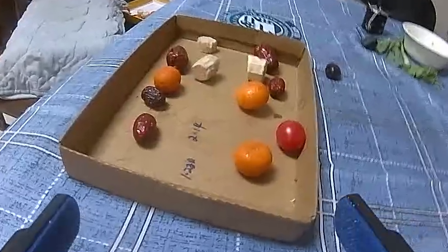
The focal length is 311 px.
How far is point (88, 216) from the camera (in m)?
0.211
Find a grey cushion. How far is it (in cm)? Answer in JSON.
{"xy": [55, 42], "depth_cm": 72.7}
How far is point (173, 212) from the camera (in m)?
0.227
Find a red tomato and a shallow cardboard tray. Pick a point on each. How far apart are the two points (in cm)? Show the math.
Red tomato: at (290, 136), depth ≈ 28.6 cm
Shallow cardboard tray: at (181, 198), depth ≈ 21.1 cm
Difference across the image ≈ 10.4 cm
Depth difference = 28.6 − 21.1 = 7.5 cm
Distance = √(difference across the image² + depth difference²) = √(10.4² + 7.5²) = 12.8 cm
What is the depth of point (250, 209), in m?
0.198
